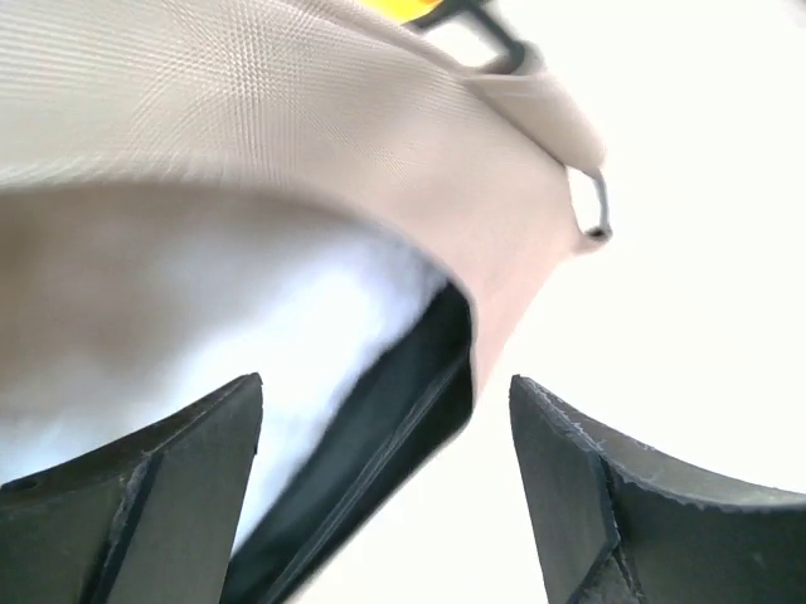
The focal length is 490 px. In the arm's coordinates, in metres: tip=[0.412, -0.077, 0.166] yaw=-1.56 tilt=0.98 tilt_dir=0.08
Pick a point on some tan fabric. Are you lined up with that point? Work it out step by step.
Tan fabric: at (311, 101)
Going straight down, the gripper lands at: (418, 379)
Gap right in the picture ≈ -0.005 m
Gap up in the picture ≈ 0.056 m
Picture right, in the arm's axes = (cos(yaw), sin(yaw)) = (cos(-1.56), sin(-1.56)) = (0.011, -1.000)
Picture up, in the arm's axes = (-sin(yaw), cos(yaw)) = (1.000, 0.011)
Move = gap right × picture right + gap up × picture up = -0.005 × (0.011, -1.000) + 0.056 × (1.000, 0.011) = (0.056, 0.006) m
New position = tip + move = (0.412, -0.077) + (0.056, 0.006) = (0.468, -0.071) m
Length of the move = √(0.056² + 0.006²) = 0.056 m
Lined up (within 0.02 m)? 0.056 ≥ 0.02, so no
